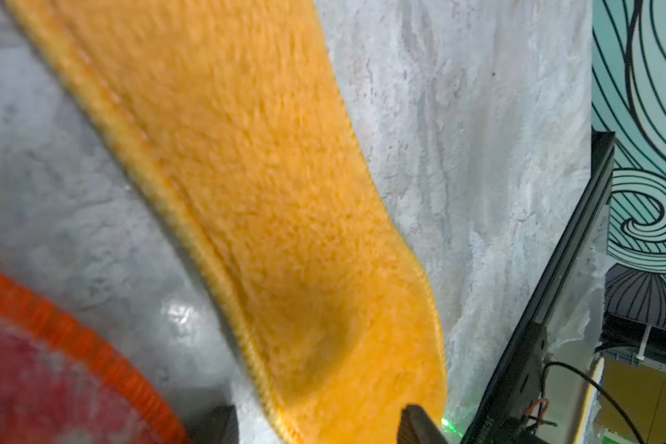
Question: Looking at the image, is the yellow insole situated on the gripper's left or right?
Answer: Left.

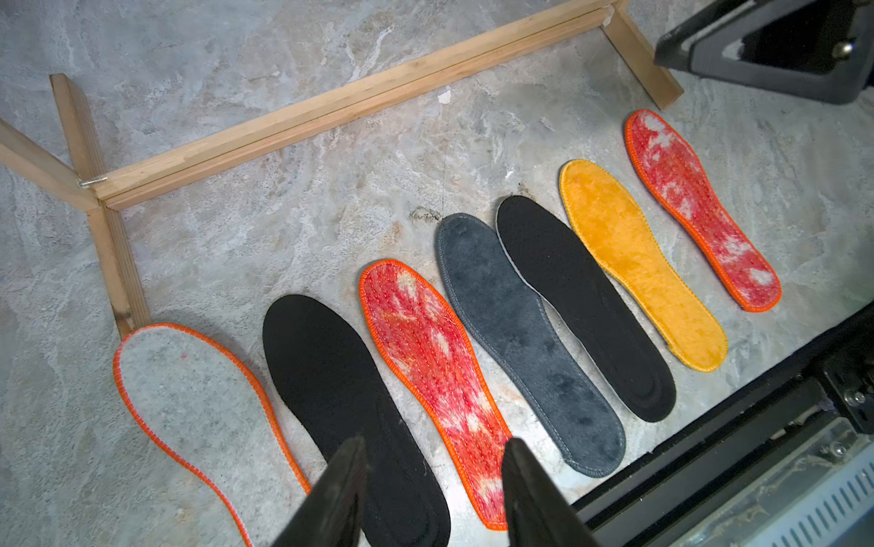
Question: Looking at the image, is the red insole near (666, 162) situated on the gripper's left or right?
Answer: Right.

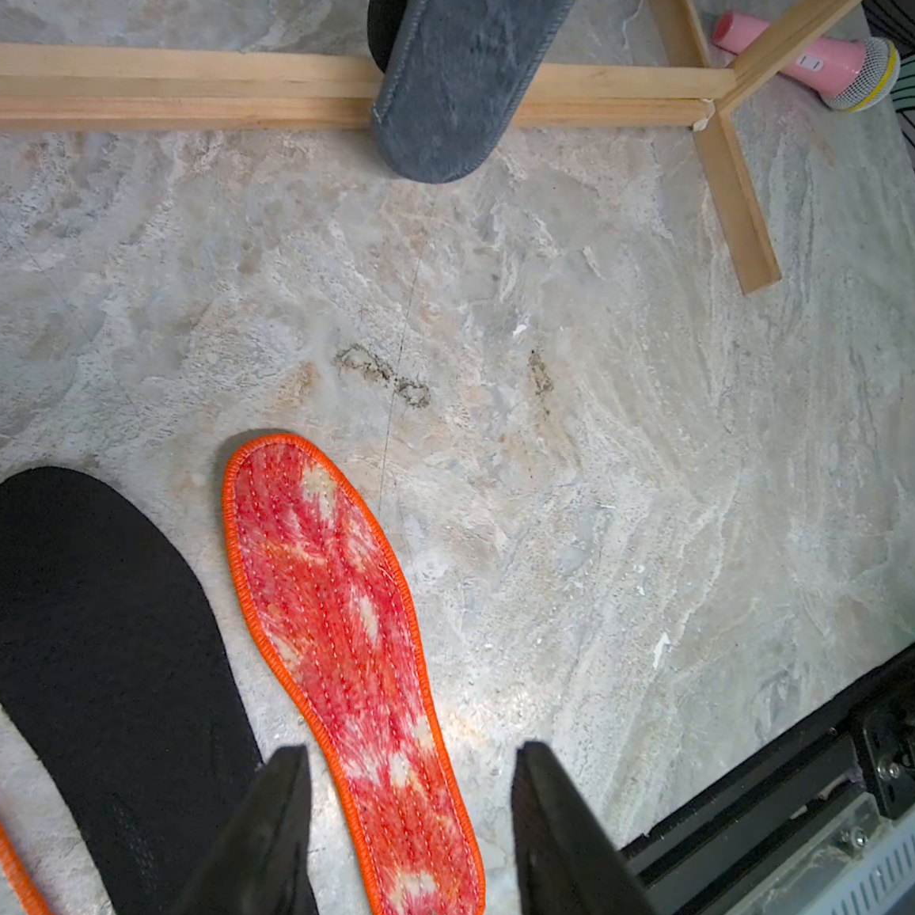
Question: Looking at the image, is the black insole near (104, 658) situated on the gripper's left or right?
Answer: Left.

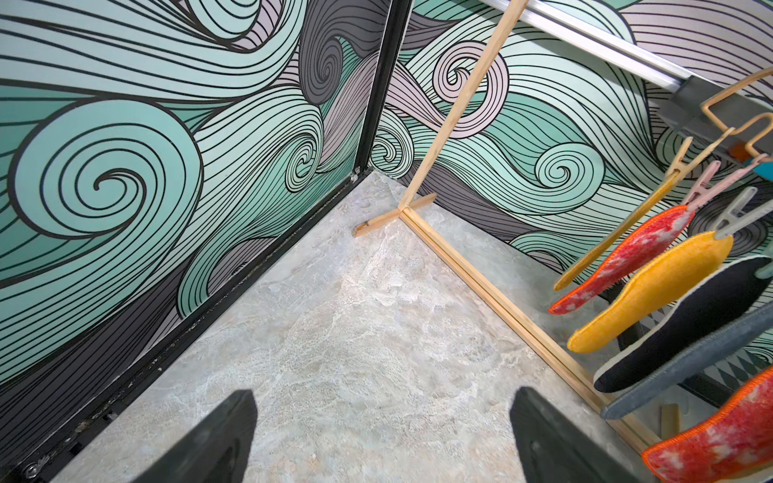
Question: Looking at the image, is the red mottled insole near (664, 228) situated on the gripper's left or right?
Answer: Right.

